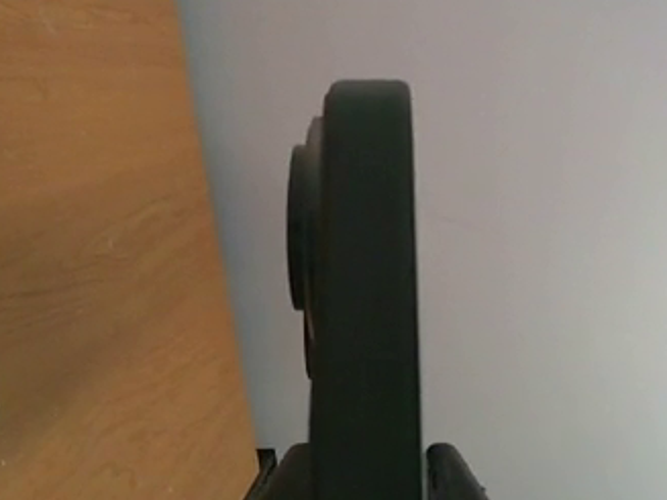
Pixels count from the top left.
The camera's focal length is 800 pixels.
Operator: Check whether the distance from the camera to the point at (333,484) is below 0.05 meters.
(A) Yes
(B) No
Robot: (B)
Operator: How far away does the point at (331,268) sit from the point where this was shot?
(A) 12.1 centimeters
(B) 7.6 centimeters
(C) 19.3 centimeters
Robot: (B)
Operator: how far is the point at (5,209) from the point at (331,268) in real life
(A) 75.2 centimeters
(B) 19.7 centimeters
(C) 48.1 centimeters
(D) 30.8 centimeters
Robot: (C)
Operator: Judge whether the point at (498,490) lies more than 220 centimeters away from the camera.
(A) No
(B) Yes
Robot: (A)
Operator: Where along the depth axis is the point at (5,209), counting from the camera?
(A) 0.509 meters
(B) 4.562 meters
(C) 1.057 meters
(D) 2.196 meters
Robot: (A)
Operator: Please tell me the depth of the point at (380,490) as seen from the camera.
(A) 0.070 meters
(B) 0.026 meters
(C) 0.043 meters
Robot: (A)
